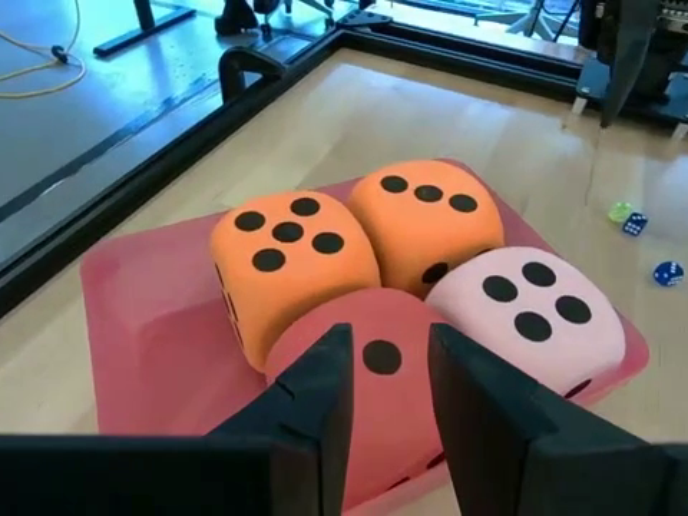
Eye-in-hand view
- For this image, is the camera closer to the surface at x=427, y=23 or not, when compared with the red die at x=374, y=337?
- no
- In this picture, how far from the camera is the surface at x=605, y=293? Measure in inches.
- 14.2 in.
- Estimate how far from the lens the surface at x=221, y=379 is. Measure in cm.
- Around 28.3 cm.
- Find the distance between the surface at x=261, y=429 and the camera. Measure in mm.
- Looks like 60 mm.
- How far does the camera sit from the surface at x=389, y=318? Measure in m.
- About 0.221 m.
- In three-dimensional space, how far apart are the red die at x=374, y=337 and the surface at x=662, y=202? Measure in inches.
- Roughly 15.3 in.
